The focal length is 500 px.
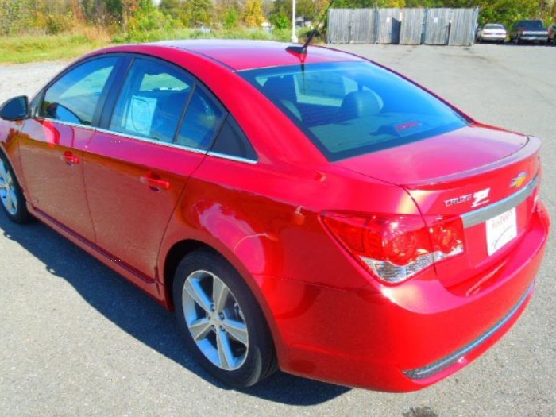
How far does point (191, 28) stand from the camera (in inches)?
1494

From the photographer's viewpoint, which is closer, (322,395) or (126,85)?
(322,395)

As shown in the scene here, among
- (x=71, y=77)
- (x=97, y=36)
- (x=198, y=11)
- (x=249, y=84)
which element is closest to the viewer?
(x=249, y=84)

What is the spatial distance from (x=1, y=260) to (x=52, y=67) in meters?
18.4

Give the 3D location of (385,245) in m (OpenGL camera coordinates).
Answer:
(0.40, -0.14, -1.84)

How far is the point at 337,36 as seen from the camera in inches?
1565

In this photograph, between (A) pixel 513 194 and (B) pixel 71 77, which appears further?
(B) pixel 71 77

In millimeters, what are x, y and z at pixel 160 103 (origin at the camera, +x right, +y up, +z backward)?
(-676, 604, -2866)

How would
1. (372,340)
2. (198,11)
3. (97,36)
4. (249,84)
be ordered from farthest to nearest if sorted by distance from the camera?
(198,11)
(97,36)
(249,84)
(372,340)

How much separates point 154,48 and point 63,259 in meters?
1.97

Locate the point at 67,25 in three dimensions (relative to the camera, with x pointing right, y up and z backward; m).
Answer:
(-13.74, 11.90, -32.41)

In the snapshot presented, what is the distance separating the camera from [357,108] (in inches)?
107

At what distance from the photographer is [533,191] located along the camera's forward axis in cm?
251

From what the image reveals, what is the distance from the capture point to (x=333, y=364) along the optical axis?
6.80ft

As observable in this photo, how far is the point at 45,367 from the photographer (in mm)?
2729

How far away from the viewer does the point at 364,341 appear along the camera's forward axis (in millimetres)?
1944

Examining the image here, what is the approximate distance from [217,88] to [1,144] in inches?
114

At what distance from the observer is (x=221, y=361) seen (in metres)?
2.56

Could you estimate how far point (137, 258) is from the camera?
295cm

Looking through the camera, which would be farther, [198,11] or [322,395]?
[198,11]

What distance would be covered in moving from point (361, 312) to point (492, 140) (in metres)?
1.28

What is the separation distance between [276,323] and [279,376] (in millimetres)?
680

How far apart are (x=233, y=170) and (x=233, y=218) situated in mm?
225
